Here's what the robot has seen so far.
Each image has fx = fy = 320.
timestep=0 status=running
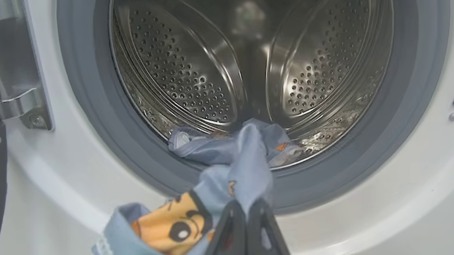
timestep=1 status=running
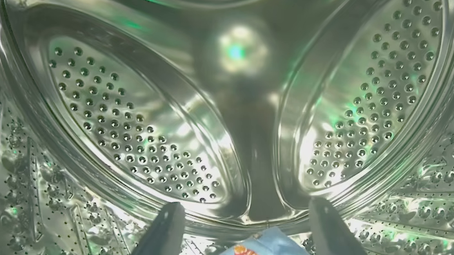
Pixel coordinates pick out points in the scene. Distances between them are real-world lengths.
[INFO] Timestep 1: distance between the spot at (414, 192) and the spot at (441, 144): 5.8 centimetres
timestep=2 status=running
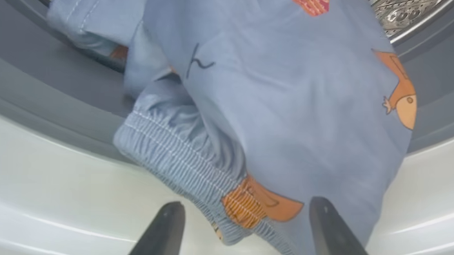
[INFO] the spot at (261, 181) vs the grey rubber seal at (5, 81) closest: The spot at (261, 181)
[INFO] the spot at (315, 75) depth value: 10.9 centimetres
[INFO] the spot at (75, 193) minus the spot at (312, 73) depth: 6.3 centimetres
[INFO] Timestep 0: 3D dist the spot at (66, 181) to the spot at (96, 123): 7.5 centimetres
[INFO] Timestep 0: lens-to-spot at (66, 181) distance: 32.2 centimetres
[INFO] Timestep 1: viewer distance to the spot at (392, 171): 35.5 centimetres
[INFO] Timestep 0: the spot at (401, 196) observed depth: 32.5 centimetres
